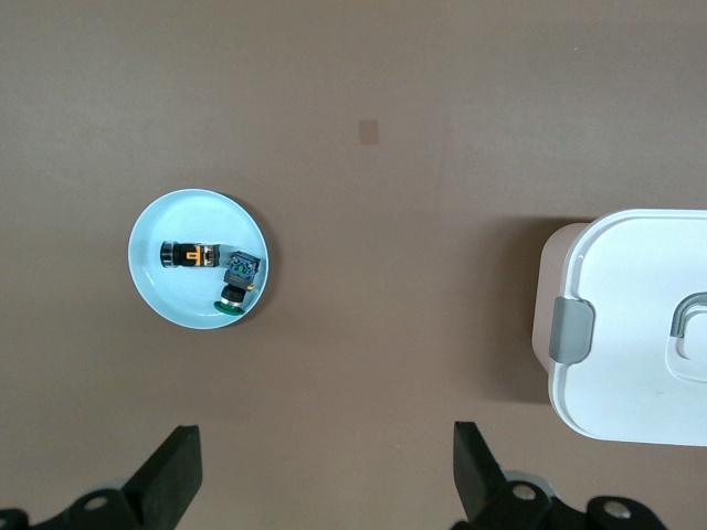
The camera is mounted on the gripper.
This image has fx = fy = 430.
<question>pixel column 633, row 377 further from lens than pixel column 483, row 137
True or false?</question>
<answer>False.</answer>
<question>How far is pixel column 127, row 421 from me, looking through this camera, in cm? Leave out the unit.</question>
<answer>62.1</answer>
<question>I'm wondering how far pixel column 127, row 421 is from the switch @ column 190, row 254. Give it in cm. Leave out the unit.</question>
<answer>28.8</answer>
<question>Which one's further back, pixel column 225, row 263 or pixel column 615, row 263?</question>
<answer>pixel column 225, row 263</answer>
<question>What distance is the switch @ column 190, row 254 from the camera at, in cm? Leave out the unit.</question>
<answer>53.0</answer>
<question>Tell me the distance between the camera and pixel column 161, row 314. Give it in cm. Leave out the unit.</question>
<answer>56.8</answer>
<question>Please tell me the depth of pixel column 599, row 87 as seen from the camera. Give it in cm. Leave out the unit.</question>
<answer>51.0</answer>
